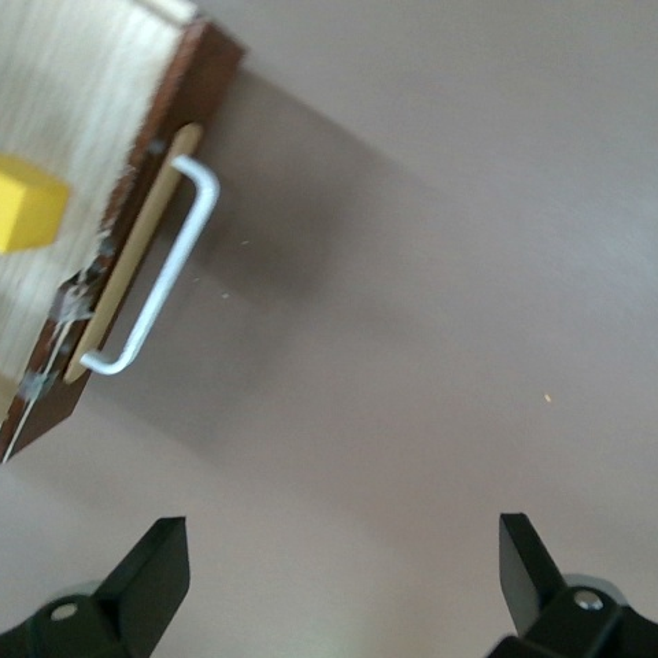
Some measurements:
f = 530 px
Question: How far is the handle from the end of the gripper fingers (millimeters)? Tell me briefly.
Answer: Close to 258 mm.

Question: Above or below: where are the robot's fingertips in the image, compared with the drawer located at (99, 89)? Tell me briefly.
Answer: The robot's fingertips appear below the drawer located at (99, 89) in the image.

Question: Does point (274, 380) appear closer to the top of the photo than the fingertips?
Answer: Yes.

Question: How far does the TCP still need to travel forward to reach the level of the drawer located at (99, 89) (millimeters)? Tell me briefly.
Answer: About 223 mm along the axis.

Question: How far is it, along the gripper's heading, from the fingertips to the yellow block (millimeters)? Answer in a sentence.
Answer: I'd say 190 mm.

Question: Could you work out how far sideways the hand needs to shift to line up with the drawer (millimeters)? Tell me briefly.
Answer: Something like 179 mm left.

